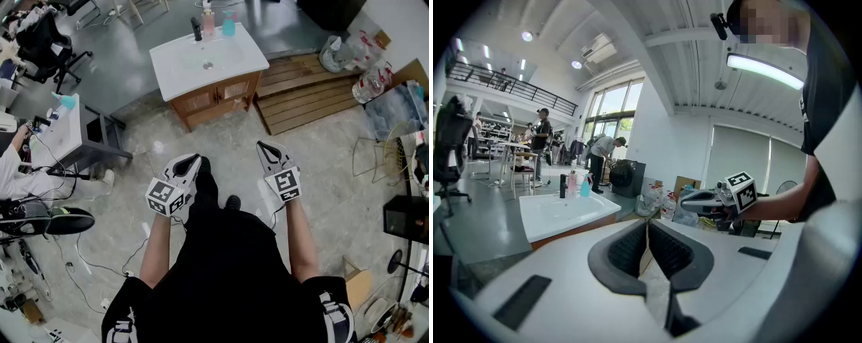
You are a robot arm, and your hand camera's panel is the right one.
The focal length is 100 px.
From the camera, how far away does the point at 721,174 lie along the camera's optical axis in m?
2.335

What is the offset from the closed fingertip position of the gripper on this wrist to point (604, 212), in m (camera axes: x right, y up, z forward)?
(-0.310, -0.246, 0.546)

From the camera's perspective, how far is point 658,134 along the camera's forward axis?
3.015m

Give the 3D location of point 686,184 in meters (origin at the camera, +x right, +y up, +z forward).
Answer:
(1.063, -0.381, 2.636)

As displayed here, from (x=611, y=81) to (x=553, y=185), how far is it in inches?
221.99

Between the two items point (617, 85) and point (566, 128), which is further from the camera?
point (566, 128)

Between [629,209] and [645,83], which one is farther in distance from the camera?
[645,83]

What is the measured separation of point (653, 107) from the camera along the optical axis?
311.1 cm

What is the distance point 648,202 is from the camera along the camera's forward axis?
72.19 inches

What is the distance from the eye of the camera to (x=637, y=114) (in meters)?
3.335

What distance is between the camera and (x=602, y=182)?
3.135 metres

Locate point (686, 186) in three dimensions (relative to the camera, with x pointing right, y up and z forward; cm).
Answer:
(97.5, -40.6, 245.9)

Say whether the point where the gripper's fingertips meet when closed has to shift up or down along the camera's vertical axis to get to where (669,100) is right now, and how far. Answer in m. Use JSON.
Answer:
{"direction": "up", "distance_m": 1.778}

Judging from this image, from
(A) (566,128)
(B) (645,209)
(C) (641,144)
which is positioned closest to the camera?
(B) (645,209)

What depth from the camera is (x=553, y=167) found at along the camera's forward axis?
353.6cm

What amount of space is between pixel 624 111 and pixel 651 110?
1395 mm

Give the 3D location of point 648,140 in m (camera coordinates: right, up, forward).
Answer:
(0.029, 0.943, 3.136)

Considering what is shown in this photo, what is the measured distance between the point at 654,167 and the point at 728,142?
2.250 metres

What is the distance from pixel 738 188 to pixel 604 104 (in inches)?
246.15

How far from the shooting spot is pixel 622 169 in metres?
2.467

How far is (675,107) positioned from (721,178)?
2453 mm

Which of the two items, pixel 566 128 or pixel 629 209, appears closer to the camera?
pixel 629 209

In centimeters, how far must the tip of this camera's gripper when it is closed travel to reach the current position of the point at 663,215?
218.0

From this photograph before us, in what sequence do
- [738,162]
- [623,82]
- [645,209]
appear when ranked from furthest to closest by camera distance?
[623,82]
[738,162]
[645,209]

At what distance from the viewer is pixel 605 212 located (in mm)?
669

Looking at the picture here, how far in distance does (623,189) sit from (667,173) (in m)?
1.307

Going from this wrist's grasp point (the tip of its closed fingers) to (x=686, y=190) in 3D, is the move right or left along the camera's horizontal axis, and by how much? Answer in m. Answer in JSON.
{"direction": "right", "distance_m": 0.852}
